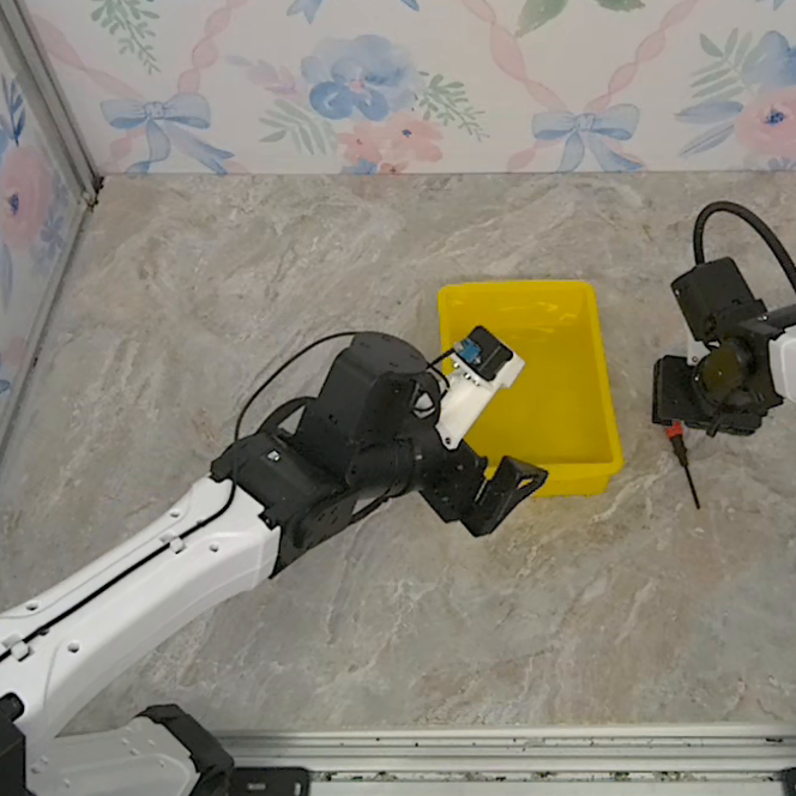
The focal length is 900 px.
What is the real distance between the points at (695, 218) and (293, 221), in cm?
54.8
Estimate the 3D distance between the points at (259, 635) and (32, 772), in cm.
35.7
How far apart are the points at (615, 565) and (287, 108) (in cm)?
69.4
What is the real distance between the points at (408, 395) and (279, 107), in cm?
65.4
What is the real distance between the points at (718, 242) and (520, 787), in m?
0.675
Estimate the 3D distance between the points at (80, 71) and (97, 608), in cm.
83.1
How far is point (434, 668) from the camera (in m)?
0.836
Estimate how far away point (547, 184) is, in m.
1.225
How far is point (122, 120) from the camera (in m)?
1.186
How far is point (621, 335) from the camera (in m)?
1.074
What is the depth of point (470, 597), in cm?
87.5
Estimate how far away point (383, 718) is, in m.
0.810
